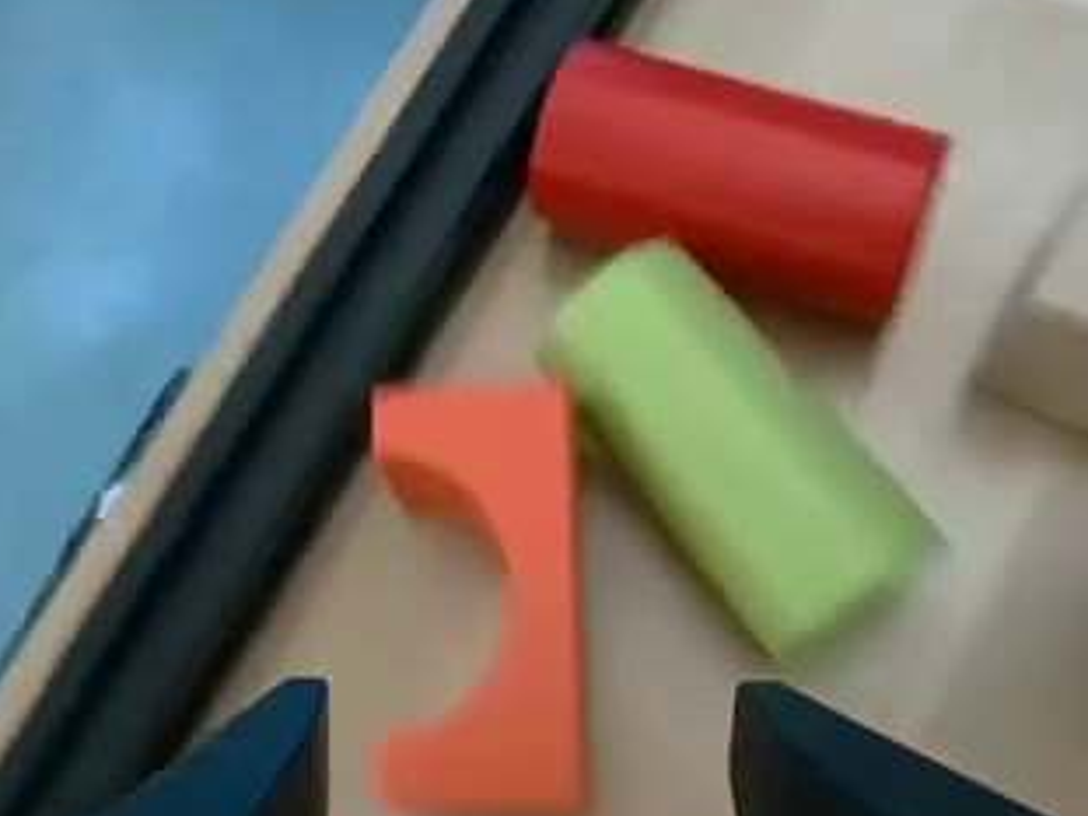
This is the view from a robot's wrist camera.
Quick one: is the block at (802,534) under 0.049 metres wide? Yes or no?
yes

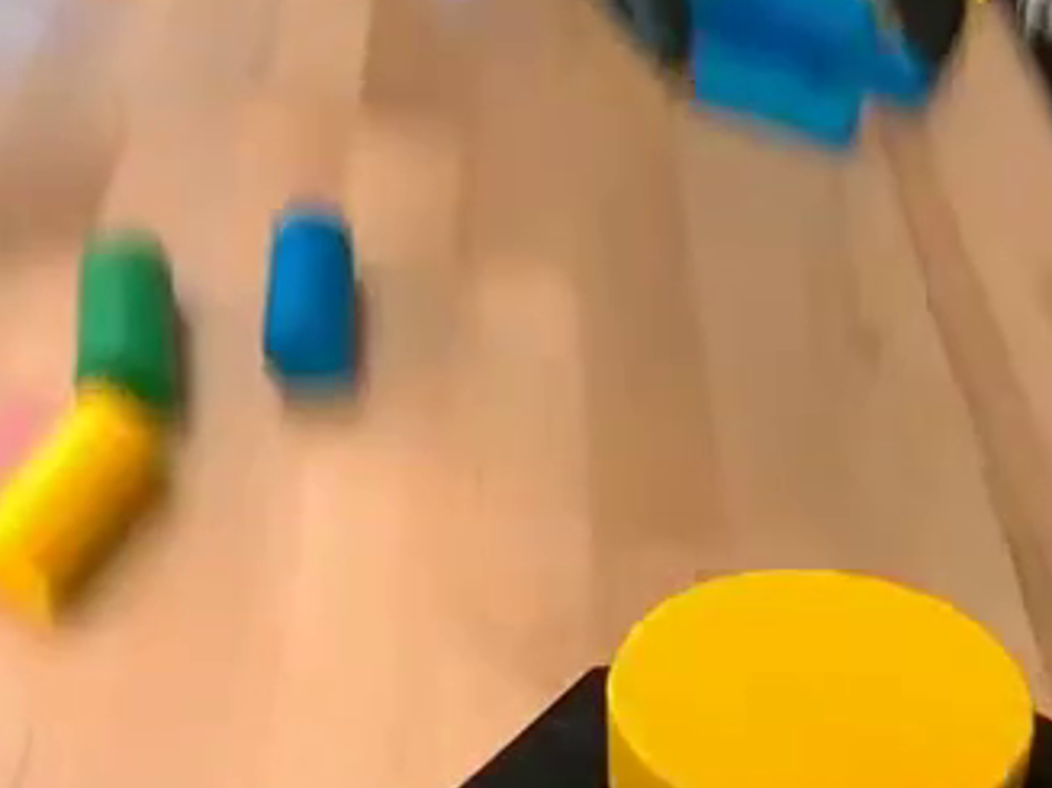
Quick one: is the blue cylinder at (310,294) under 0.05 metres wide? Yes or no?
yes

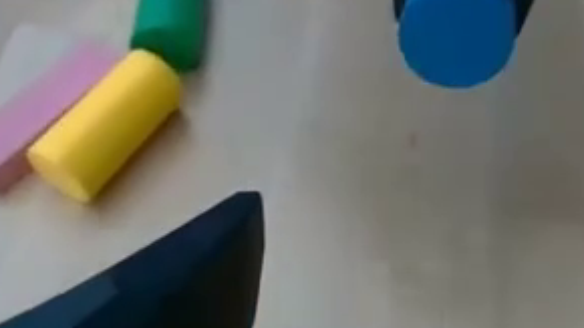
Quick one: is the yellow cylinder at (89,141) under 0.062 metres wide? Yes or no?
yes

